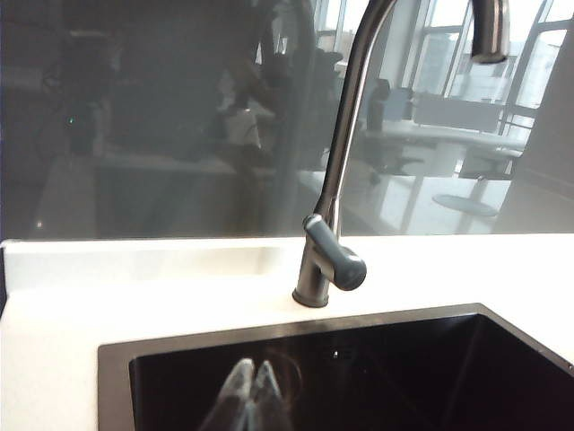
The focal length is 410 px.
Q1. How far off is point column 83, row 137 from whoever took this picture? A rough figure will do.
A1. 44 centimeters

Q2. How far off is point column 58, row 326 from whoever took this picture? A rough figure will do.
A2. 40 centimeters

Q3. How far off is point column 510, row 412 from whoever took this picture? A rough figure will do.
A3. 50 centimeters

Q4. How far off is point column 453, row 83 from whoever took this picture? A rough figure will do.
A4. 61 centimeters

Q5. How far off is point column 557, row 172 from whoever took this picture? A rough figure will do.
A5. 77 centimeters

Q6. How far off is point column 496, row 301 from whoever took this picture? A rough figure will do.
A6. 61 centimeters

